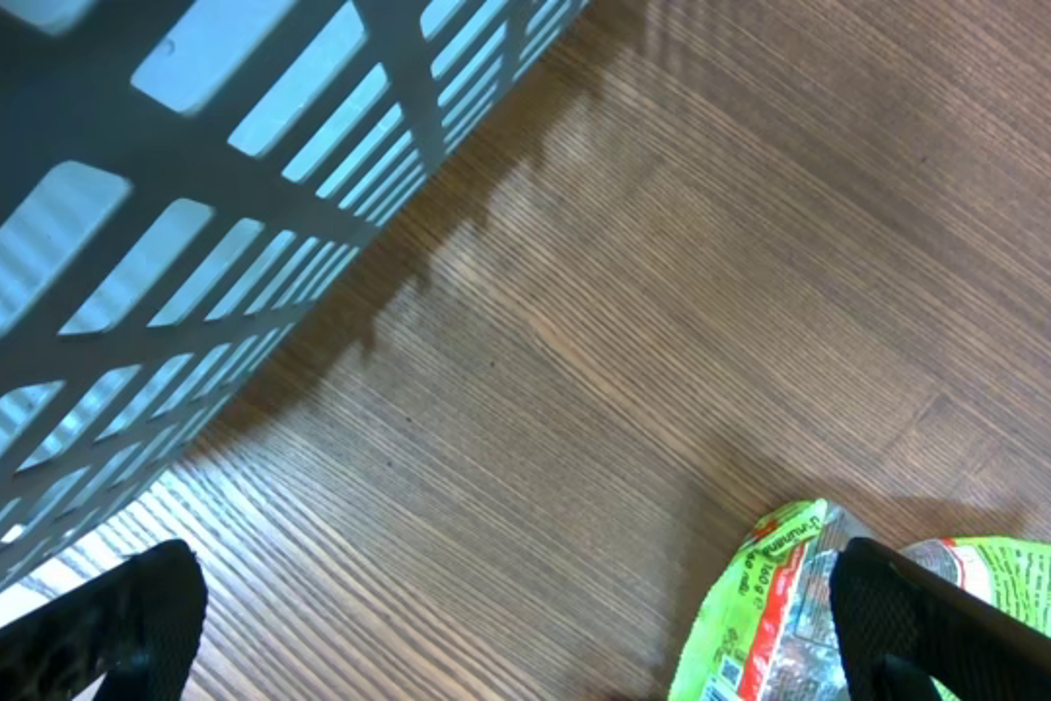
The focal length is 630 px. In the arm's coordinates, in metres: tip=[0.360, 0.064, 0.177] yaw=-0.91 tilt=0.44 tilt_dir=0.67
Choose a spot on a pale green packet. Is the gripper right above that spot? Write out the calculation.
Pale green packet: pixel (760, 655)
Going straight down, the gripper lands at: (520, 420)
Error right in the picture: about 0.099 m
Error up in the picture: about -0.091 m
Picture right, in the arm's axes = (cos(yaw), sin(yaw)) = (cos(-0.91), sin(-0.91)) = (0.614, -0.790)
Picture up, in the arm's axes = (-sin(yaw), cos(yaw)) = (0.790, 0.614)
Move = error right * picture right + error up * picture up = 0.099 * (0.614, -0.790) + (-0.091) * (0.790, 0.614) = (-0.011, -0.134) m
Goal = tip + move = (0.360, 0.064) + (-0.011, -0.134) = (0.349, -0.070) m
Distance to move = sqrt((-0.011)^2 + (-0.134)^2) = 0.134 m
Lined up (within 0.02 m)? 0.134 >= 0.02, so no
